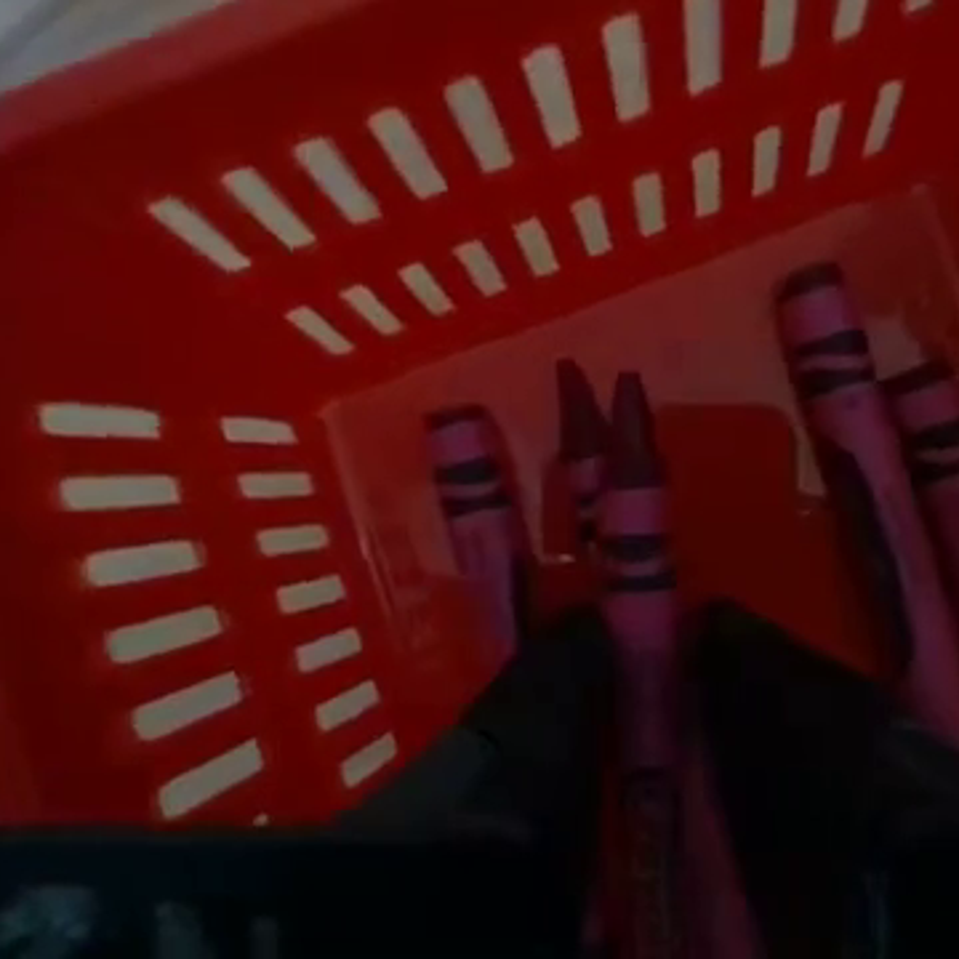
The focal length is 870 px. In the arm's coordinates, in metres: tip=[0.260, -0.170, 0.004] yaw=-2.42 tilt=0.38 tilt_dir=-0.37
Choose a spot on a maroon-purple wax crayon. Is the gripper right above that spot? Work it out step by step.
Maroon-purple wax crayon: at (643, 544)
Spot straight below the gripper: (661, 638)
Offset right in the picture ≈ -0.001 m
Offset up in the picture ≈ 0.013 m
Picture right, in the arm's axes = (cos(yaw), sin(yaw)) = (cos(-2.42), sin(-2.42)) = (-0.751, -0.661)
Picture up, in the arm's axes = (-sin(yaw), cos(yaw)) = (0.661, -0.751)
Move = offset right × picture right + offset up × picture up = -0.001 × (-0.751, -0.661) + 0.013 × (0.661, -0.751) = (0.009, -0.009) m
Goal = tip + move = (0.260, -0.170) + (0.009, -0.009) = (0.269, -0.179) m
Distance to move = √(0.009² + (-0.009)²) = 0.013 m
Lined up (within 0.02 m)? 0.013 < 0.02, so yes
